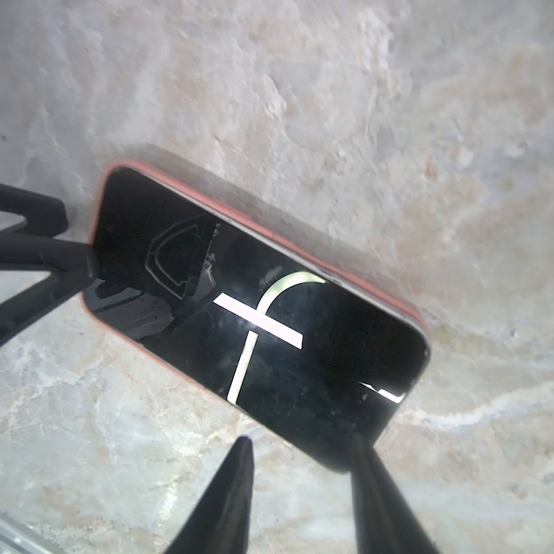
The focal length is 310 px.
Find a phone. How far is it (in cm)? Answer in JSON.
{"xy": [277, 329], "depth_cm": 13.2}
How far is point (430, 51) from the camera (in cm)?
10.7
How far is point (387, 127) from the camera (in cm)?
11.5
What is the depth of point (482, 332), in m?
0.123
